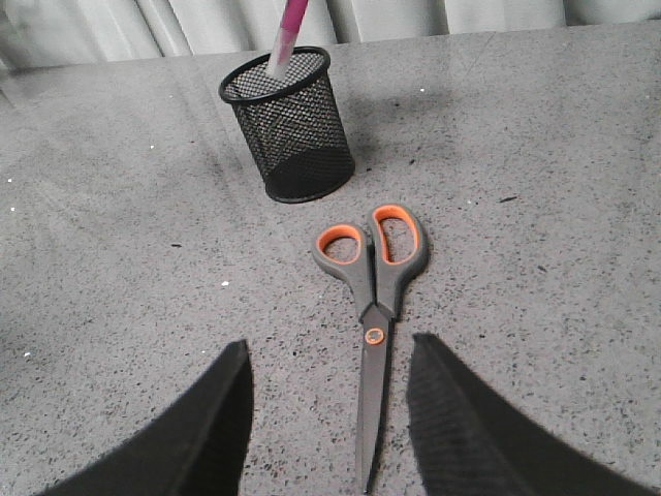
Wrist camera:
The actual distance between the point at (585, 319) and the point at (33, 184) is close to 22.9 inches.
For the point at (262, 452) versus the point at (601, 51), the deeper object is the point at (601, 51).
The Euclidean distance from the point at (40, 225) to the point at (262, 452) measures 14.6 inches.
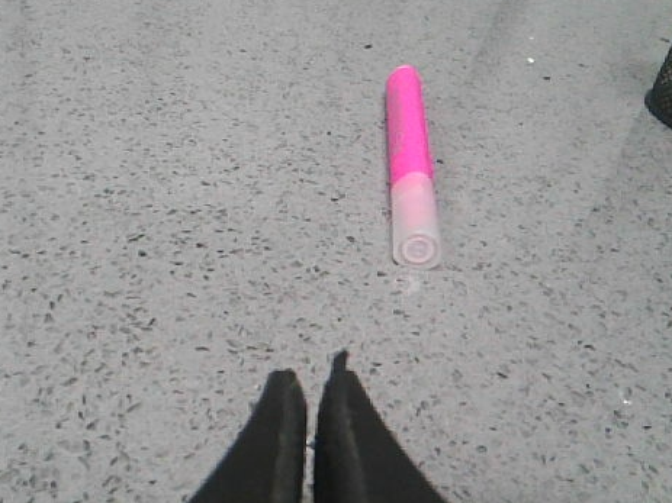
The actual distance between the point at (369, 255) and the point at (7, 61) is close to 6.7 inches.
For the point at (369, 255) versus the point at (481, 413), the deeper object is the point at (369, 255).
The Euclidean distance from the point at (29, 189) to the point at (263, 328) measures 3.6 inches.
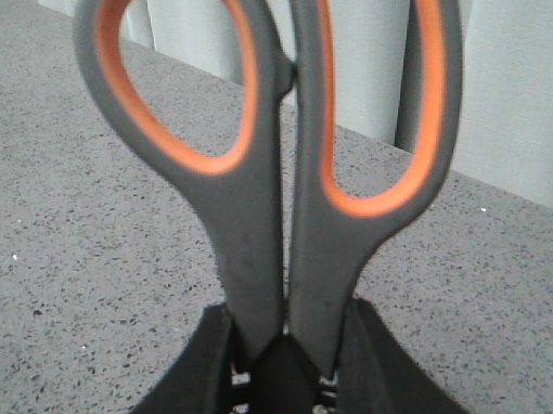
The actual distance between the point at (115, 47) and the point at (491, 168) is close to 11.8 inches.
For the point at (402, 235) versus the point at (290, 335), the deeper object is the point at (402, 235).
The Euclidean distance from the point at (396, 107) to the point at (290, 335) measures 12.0 inches.
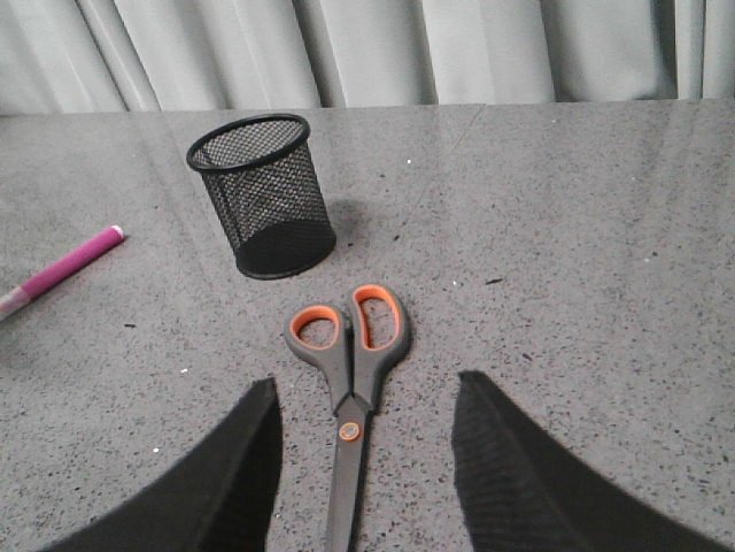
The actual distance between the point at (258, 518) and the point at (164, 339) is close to 12.7 inches.
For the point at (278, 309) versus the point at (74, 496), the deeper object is the point at (278, 309).
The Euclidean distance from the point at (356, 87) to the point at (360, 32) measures 2.6 inches.
